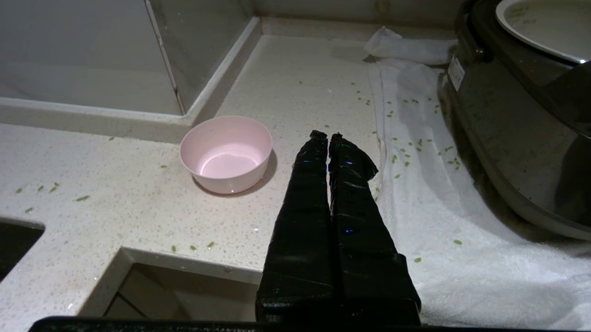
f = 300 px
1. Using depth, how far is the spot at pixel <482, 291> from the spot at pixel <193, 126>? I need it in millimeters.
About 405 millimeters apart.
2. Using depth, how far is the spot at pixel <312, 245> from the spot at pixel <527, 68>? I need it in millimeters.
About 338 millimeters apart.
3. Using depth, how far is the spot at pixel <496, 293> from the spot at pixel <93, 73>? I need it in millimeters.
About 546 millimeters apart.
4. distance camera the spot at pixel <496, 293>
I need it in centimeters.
Looks like 30.4 centimeters.
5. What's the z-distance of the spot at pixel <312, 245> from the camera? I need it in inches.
It's about 3.2 inches away.
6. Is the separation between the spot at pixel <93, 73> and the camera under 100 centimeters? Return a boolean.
True
